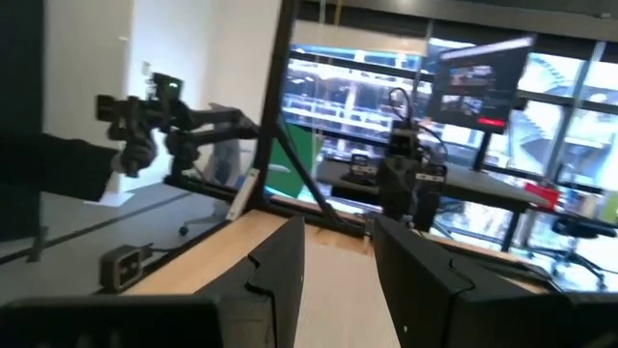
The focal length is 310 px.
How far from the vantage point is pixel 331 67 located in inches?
141.84

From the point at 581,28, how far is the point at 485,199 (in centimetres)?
306.3

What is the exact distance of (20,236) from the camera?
2.007m

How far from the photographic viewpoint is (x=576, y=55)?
309.1 cm

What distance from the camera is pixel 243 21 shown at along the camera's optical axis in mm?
3067

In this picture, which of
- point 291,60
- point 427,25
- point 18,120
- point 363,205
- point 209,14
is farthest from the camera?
point 427,25

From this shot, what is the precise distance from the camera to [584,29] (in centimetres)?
293.9

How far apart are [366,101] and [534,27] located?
1751mm

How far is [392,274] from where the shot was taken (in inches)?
3.43

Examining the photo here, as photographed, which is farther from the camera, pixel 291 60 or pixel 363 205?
pixel 363 205

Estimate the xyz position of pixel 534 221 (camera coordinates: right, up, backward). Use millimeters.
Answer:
(2300, -499, -3283)

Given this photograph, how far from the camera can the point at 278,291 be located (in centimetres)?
6.3

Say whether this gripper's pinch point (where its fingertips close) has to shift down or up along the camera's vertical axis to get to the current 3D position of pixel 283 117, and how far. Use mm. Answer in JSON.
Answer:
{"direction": "up", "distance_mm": 168}

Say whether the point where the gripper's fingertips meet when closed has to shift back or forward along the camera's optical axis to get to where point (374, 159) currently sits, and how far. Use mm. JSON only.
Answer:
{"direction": "forward", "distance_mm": 525}

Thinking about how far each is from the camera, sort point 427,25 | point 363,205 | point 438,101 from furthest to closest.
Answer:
point 427,25 > point 438,101 > point 363,205

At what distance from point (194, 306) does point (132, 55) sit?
9.787 feet

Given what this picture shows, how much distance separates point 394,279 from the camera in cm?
8.6

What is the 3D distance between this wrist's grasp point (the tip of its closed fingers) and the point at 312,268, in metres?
0.510

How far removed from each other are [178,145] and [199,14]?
257.7cm

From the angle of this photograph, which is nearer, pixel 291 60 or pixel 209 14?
pixel 291 60

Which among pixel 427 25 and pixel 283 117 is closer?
pixel 283 117

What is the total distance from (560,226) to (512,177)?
64.8 cm

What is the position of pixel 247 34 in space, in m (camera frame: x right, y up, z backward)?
(-0.678, 1.383, -3.087)

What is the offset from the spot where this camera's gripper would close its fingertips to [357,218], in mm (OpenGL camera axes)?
(105, -105, -769)

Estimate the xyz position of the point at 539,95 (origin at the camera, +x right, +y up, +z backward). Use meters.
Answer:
(2.323, 0.826, -3.242)

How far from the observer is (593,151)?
319.5cm

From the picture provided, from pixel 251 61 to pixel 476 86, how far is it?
243.2 cm
